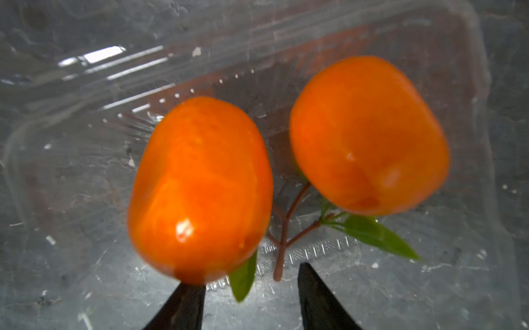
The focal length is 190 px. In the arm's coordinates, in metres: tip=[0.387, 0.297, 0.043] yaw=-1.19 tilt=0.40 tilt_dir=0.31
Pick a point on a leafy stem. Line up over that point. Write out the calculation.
Leafy stem: at (280, 260)
Going straight down, the gripper lands at: (254, 243)
Gap right in the picture ~ 0.017 m
Gap up in the picture ~ -0.012 m
Picture right, in the arm's axes = (cos(yaw), sin(yaw)) = (cos(-1.19), sin(-1.19)) = (0.372, -0.928)
Picture up, in the arm's axes = (-sin(yaw), cos(yaw)) = (0.928, 0.372)
Move = gap right * picture right + gap up * picture up = 0.017 * (0.372, -0.928) + (-0.012) * (0.928, 0.372) = (-0.005, -0.020) m
New position = tip + move = (0.387, 0.297) + (-0.005, -0.020) = (0.382, 0.277) m
Distance to move = sqrt((-0.005)**2 + (-0.020)**2) = 0.021 m
Lined up before the move (within 0.02 m)? 0.021 >= 0.02, so no
